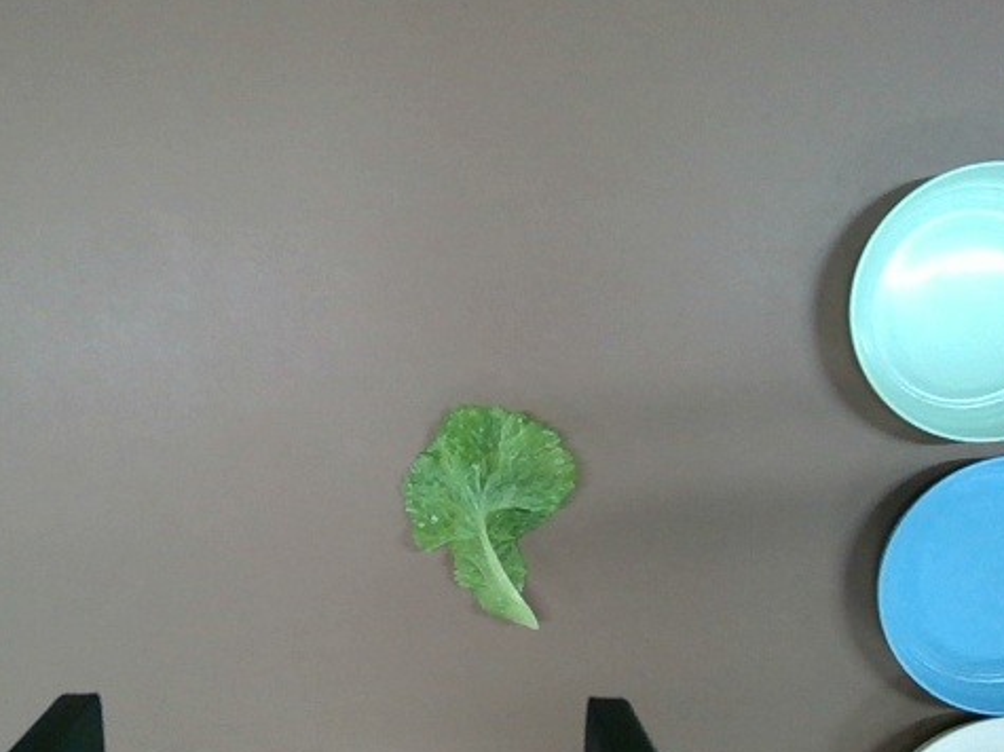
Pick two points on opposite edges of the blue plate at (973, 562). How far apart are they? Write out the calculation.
Real span ≈ 18.9 cm
Edge pixels: (971, 465), (971, 710)
Span in pixels = 710 - 465 = 245 px
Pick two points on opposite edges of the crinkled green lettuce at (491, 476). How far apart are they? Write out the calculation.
Real span ≈ 14.1 cm
Edge pixels: (461, 586), (509, 411)
Span in pixels = √((509 - 461)² + (586 - 411)²) = 181 px
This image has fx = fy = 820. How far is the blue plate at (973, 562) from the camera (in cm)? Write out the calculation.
Depth = focal length · real span / span in pixels = 820 · 18.9 / 245 = 63.3 cm
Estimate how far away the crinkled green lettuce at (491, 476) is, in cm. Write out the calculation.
Depth = focal length · real span / span in pixels = 820 · 14.1 / 181 = 63.9 cm
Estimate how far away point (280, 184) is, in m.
0.613
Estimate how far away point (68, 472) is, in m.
0.640
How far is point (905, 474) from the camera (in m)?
0.622
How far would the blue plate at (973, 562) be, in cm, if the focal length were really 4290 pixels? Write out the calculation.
Depth = focal length · real span / span in pixels = 4290 · 18.9 / 245 = 330.9 cm
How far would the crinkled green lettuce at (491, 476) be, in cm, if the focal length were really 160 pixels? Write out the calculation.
Depth = focal length · real span / span in pixels = 160 · 14.1 / 181 = 12.5 cm
